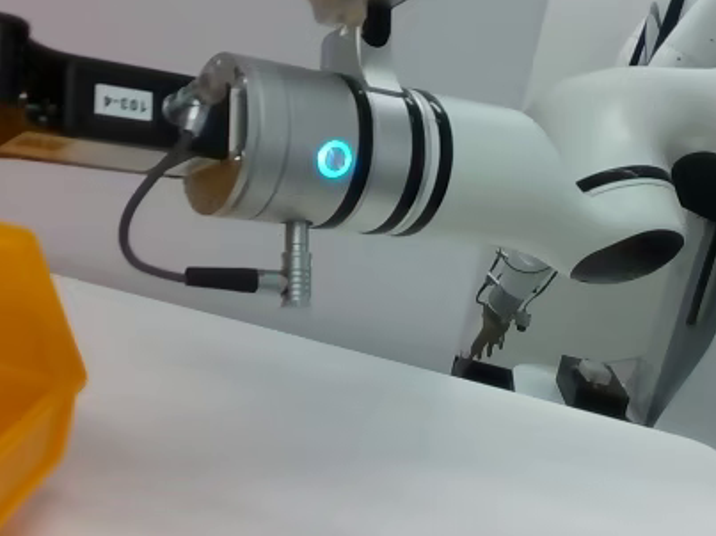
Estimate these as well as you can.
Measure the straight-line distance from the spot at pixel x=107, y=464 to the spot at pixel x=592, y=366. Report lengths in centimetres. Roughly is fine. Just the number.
182

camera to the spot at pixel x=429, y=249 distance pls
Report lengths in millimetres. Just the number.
794

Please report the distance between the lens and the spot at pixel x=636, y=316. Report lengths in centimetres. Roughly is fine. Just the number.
275

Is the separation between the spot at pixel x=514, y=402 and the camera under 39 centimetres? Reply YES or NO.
NO.

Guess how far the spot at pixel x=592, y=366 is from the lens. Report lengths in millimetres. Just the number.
2259

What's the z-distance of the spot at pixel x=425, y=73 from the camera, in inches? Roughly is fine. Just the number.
30

